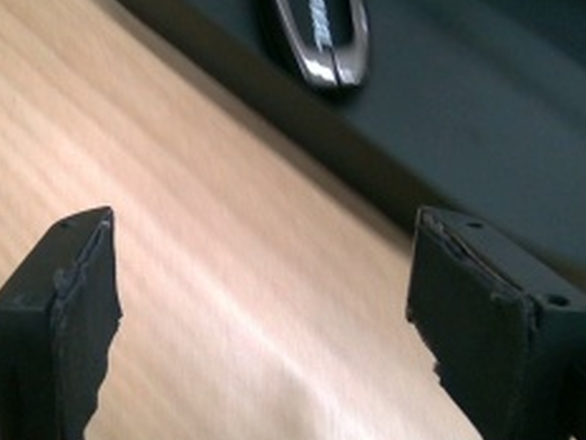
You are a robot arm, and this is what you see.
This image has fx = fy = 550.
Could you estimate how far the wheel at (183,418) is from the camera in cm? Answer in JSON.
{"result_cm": null}

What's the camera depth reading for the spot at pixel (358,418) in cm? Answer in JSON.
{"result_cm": 16.2}

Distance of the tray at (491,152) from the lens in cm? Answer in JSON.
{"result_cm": 21.2}

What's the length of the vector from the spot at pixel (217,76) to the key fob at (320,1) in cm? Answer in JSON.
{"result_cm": 5.0}

